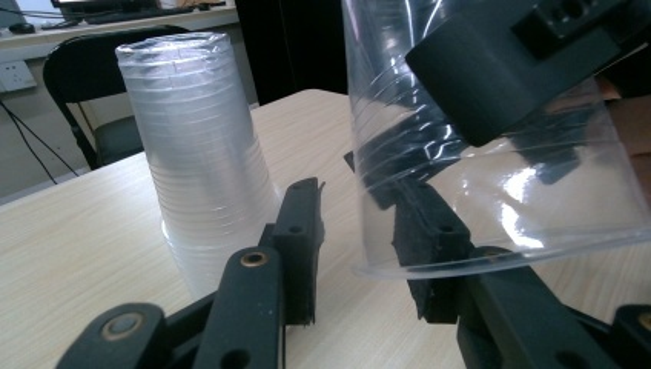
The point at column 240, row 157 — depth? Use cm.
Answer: 16.6
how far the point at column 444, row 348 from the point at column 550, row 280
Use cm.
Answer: 10.6
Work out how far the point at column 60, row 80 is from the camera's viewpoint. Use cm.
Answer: 87.4
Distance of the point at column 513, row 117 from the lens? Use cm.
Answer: 6.2
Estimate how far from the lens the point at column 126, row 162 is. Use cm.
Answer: 47.4
